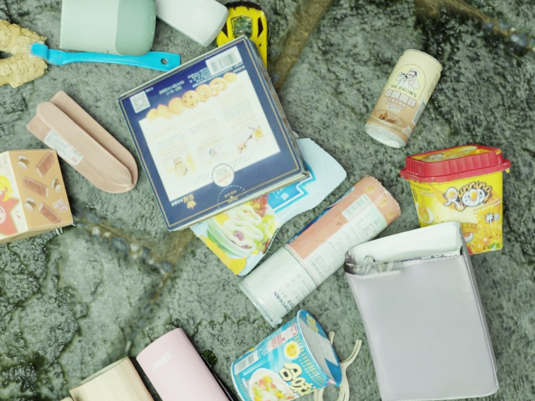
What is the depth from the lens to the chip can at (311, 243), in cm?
86.1
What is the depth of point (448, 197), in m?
0.808
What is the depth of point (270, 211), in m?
0.850
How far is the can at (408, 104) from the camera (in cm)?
88.6
